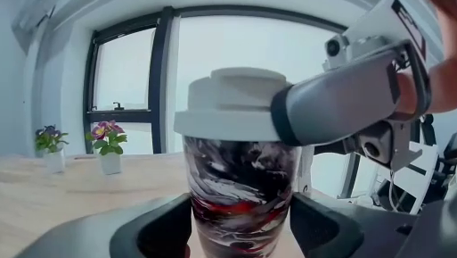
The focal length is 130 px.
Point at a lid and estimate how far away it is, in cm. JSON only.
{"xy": [230, 103], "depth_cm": 6.6}
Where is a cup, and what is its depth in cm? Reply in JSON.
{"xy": [241, 172], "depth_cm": 7.0}
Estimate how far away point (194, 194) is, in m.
0.088
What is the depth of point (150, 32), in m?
0.867
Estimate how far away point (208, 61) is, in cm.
94.7
